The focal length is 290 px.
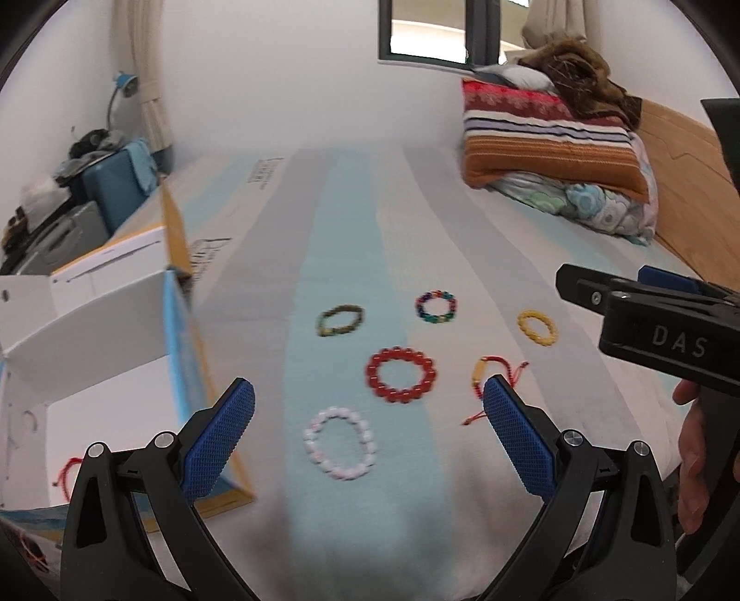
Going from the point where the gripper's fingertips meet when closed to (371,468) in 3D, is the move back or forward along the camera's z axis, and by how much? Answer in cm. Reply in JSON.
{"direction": "forward", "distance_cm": 10.1}

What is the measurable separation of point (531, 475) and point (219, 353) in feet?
1.142

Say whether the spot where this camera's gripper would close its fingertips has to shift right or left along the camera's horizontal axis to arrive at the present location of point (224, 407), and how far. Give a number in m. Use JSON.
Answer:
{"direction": "left", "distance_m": 0.050}

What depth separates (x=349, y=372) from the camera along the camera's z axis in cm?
30.9

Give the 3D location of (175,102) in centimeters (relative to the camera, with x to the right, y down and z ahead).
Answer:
(-85.0, -89.3, 80.4)

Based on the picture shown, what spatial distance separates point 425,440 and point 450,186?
80.0 cm

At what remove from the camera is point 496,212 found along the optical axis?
70.8cm

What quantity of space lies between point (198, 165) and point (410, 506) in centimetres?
128.4

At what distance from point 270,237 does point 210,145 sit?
87.2 centimetres

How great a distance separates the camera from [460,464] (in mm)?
230

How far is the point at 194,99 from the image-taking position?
0.824 metres

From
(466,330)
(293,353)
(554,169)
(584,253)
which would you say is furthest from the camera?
(554,169)

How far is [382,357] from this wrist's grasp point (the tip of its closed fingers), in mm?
190

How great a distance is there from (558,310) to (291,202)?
26.12 inches

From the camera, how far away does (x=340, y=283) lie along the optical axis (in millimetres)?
435

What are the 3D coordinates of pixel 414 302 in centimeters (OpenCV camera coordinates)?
(6.7, -0.2, 40.1)

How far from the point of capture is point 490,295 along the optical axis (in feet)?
1.369

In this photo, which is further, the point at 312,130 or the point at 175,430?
the point at 312,130

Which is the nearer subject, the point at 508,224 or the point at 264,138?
the point at 508,224

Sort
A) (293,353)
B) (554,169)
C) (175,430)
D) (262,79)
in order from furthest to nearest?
(262,79) > (554,169) > (293,353) > (175,430)

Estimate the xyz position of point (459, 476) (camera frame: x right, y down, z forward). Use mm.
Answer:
(86, 162, 221)

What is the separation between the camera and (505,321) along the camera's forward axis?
0.371 m

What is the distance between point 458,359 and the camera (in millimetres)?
323

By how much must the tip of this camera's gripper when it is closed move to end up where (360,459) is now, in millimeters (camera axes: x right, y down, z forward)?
(-6, 110, 105)

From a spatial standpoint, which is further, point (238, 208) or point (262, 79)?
point (262, 79)

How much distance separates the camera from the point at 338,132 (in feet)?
3.424

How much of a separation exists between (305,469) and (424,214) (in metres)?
0.604
